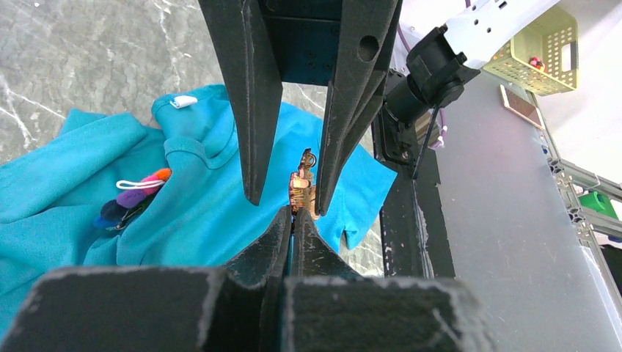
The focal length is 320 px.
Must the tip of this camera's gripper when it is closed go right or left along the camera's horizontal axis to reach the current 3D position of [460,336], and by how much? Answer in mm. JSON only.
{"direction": "right", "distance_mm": 20}

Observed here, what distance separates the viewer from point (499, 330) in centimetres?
43.2

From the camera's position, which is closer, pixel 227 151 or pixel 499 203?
pixel 227 151

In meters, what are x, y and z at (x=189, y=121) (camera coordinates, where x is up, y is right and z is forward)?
(0.057, -0.122, 0.320)

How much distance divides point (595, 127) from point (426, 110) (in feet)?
4.628

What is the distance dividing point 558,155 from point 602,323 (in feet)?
1.311

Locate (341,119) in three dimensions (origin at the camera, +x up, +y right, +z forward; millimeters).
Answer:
(25, 13, 137)

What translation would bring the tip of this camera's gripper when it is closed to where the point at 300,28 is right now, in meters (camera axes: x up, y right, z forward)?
(0.090, 0.001, 0.004)

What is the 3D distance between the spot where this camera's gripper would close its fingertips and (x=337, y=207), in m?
0.209

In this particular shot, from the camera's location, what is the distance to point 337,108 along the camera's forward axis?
13.5cm

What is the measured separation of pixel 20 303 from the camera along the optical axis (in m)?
0.227

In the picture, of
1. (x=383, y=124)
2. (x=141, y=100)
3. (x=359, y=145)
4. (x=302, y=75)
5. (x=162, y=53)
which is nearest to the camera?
(x=302, y=75)

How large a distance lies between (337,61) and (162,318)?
0.383ft

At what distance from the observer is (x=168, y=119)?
1.004 ft

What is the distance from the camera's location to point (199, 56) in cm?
40.5

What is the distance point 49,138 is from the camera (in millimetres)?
287

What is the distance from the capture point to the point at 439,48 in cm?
41.3

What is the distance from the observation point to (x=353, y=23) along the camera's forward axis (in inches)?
4.66

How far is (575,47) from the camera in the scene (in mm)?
849

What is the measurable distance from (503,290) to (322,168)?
0.465 m

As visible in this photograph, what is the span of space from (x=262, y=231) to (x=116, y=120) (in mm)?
176

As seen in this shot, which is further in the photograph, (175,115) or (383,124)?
(383,124)

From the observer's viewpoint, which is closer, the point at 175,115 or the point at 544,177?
the point at 175,115

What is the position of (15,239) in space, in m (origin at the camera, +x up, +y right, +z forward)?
(-0.040, -0.190, 0.202)

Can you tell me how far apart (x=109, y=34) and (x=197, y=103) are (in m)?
0.138

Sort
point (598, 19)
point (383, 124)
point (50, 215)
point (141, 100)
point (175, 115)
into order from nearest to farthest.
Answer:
point (50, 215)
point (175, 115)
point (141, 100)
point (383, 124)
point (598, 19)

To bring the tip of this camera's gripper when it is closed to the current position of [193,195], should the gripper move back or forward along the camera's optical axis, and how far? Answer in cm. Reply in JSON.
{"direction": "forward", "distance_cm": 10.6}
